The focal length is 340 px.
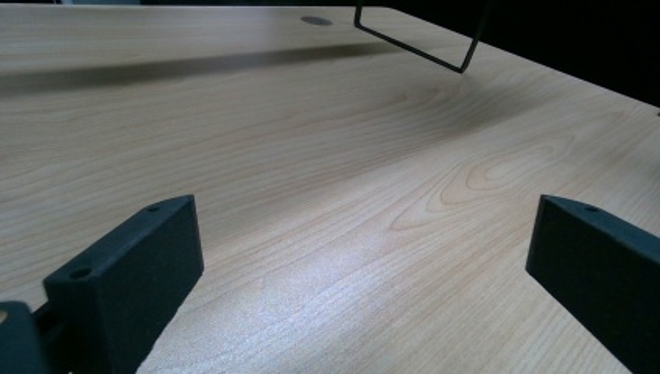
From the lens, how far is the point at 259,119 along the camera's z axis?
213 mm

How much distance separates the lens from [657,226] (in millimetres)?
199
